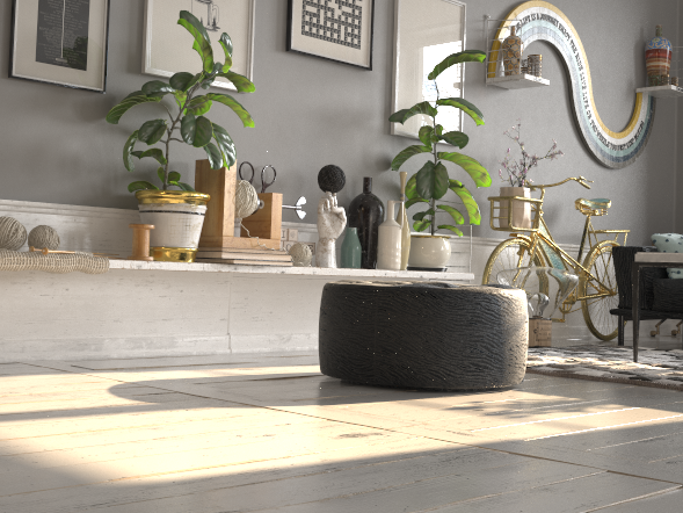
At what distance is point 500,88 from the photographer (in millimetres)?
6010

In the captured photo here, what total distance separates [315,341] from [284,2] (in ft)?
5.28

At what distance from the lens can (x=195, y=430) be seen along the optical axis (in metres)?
2.39

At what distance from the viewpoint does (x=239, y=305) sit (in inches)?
181

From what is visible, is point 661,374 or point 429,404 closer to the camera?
point 429,404

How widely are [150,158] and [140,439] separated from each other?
218 centimetres

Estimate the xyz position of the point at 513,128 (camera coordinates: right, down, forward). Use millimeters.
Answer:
(969, -726, 5813)

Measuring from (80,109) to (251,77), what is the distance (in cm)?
89

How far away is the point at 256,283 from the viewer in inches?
184

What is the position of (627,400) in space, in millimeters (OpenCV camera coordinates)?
(910, 458, 3318)

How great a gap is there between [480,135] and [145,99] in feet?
8.02

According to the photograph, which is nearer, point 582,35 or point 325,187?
point 325,187

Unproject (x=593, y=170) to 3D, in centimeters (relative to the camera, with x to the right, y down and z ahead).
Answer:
(165, -57, 677)

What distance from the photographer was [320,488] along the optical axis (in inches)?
71.6

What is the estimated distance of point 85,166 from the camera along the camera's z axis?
400 cm

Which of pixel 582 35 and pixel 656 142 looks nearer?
pixel 582 35

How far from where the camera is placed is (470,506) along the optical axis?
1723mm

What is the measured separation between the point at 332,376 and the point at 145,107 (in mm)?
1467

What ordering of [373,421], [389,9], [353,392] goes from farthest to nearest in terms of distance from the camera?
[389,9]
[353,392]
[373,421]

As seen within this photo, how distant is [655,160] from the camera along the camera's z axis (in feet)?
24.2

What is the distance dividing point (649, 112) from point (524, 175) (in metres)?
1.82

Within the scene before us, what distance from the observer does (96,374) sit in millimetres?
3451

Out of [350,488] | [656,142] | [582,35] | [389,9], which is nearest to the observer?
[350,488]
